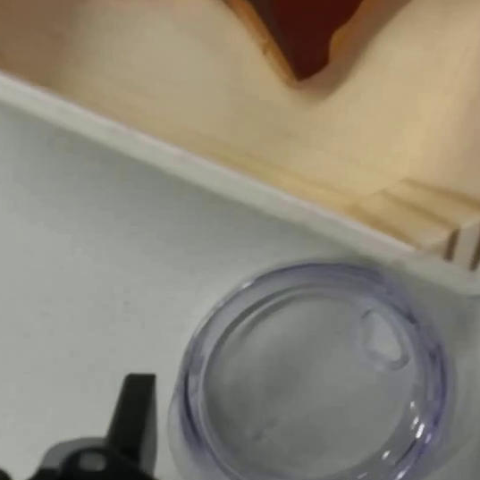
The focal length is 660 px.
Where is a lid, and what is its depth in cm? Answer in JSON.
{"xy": [315, 390], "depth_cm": 19.7}
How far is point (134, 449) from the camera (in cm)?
12.6
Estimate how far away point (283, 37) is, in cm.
15.6
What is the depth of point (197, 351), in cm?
19.2
